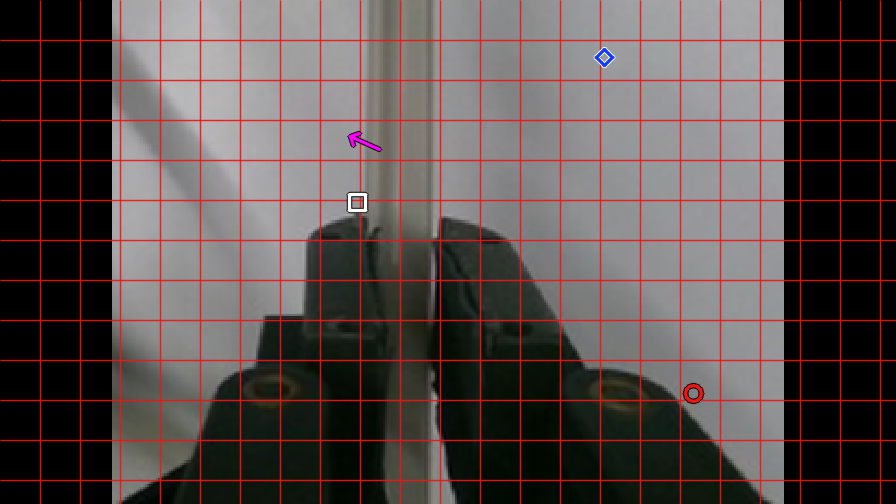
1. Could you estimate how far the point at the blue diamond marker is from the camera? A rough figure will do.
0.18 m.
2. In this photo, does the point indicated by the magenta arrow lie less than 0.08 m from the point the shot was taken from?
No.
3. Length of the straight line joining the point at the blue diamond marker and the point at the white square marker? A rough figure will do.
0.07 m.
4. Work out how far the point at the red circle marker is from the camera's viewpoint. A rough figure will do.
0.17 m.
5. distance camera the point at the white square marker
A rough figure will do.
0.17 m.
